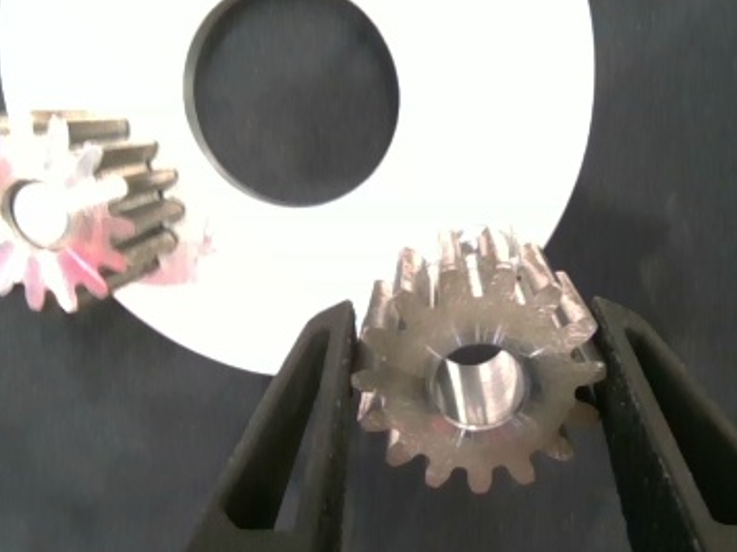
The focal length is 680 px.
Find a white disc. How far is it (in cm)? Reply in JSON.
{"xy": [488, 38], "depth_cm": 14.7}
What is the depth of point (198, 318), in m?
0.18
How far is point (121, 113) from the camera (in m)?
0.16
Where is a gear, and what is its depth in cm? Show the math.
Pixel: (69, 216)
Opposite edges: (44, 113), (80, 286)
Size in the image = √((80 - 44)² + (286 - 113)²) = 177 px
Physical size ≈ 3.5 cm
Depth = focal length · physical size / size in the image = 680 · 3.5 / 177 = 13.4 cm
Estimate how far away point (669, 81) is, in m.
0.15
